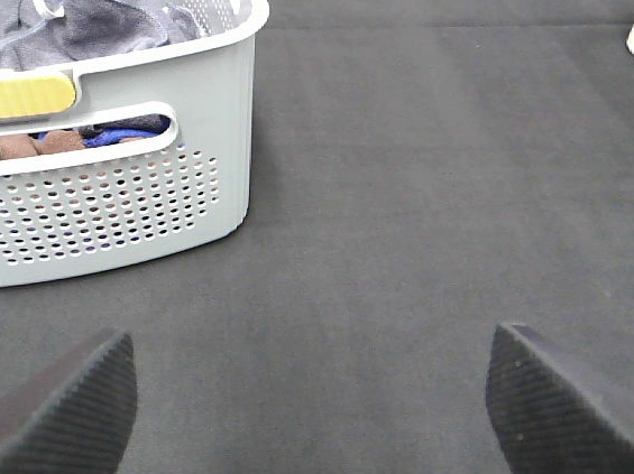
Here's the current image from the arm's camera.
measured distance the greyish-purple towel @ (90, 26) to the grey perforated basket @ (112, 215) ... 18.7 centimetres.
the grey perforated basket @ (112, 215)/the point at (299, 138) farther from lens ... The point at (299, 138).
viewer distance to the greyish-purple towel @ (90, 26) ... 46.1 centimetres.
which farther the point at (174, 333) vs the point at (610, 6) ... The point at (610, 6).
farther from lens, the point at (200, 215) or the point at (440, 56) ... The point at (440, 56).
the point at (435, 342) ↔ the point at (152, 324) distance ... 21.0 centimetres.
